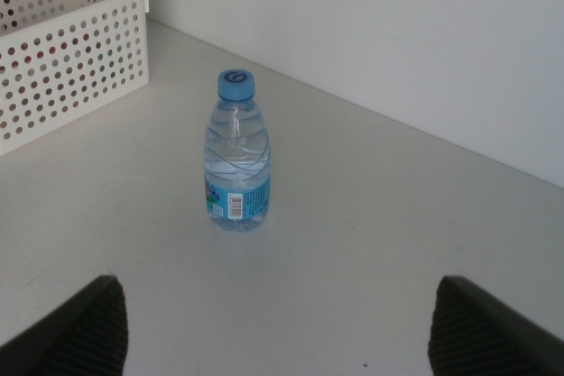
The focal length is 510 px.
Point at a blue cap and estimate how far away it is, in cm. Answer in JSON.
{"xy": [237, 82], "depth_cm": 42.5}
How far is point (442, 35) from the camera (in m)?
0.595
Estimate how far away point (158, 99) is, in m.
0.708
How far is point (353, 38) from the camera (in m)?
0.673
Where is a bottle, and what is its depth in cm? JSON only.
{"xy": [237, 150], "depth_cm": 45.0}
